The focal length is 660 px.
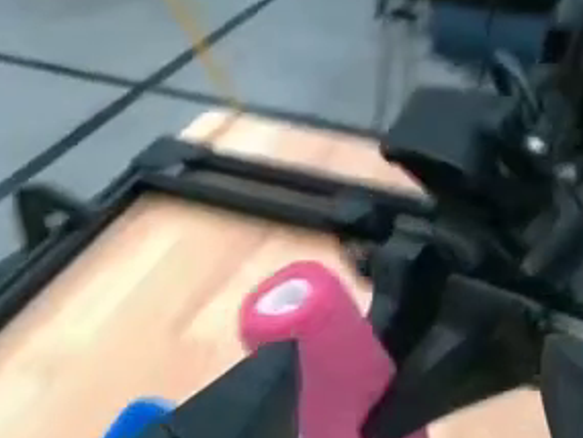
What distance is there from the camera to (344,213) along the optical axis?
600 millimetres

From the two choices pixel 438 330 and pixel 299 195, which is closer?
pixel 438 330

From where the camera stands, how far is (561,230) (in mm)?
248

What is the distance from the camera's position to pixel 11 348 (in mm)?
487

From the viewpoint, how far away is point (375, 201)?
61.0 cm

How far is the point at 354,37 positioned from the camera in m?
3.23

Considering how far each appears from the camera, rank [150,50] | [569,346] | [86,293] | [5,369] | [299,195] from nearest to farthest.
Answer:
[569,346] → [5,369] → [86,293] → [299,195] → [150,50]

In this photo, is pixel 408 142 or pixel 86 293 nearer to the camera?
pixel 408 142

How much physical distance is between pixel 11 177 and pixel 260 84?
1.05 metres

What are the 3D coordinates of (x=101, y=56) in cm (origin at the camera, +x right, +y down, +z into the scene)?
(-81.6, -70.5, 300.0)

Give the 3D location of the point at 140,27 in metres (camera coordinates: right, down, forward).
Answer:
(-0.710, -0.909, 3.274)

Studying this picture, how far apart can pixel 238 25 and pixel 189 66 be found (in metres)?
0.53

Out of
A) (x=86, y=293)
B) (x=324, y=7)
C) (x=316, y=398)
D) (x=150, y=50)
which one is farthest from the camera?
(x=324, y=7)

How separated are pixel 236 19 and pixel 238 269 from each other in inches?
119.71

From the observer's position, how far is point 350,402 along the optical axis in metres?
0.24

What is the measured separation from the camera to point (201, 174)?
0.65 meters

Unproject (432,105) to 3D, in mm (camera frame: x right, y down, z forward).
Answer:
(54, -43, 251)

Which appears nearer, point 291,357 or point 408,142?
point 291,357

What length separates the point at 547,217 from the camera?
0.25 m

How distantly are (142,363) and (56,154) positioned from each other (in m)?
2.01

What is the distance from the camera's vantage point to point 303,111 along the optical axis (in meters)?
2.61

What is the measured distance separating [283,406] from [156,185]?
0.57 meters

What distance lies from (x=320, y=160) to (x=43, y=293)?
11.78 inches
